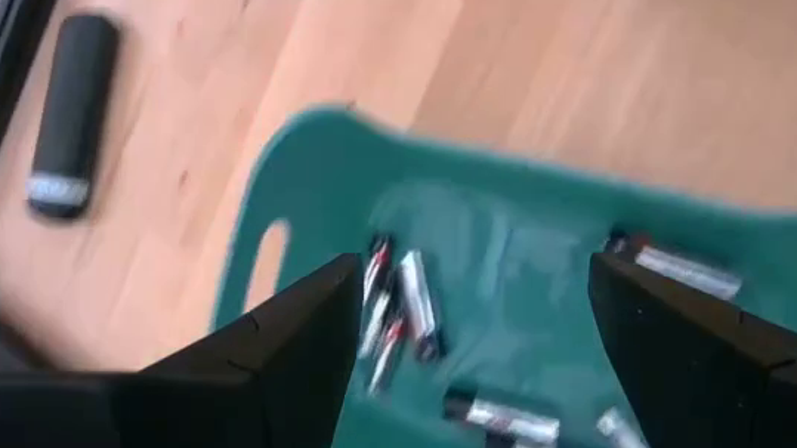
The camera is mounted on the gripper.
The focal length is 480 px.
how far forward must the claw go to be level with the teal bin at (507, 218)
around 10.9 cm
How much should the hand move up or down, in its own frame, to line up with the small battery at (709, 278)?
down by 4.2 cm
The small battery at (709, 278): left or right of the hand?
right
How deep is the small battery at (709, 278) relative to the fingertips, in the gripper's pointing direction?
around 7.2 cm
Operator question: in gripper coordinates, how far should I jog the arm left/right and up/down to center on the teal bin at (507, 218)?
right by 2.5 cm, then down by 3.1 cm
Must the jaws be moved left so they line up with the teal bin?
no
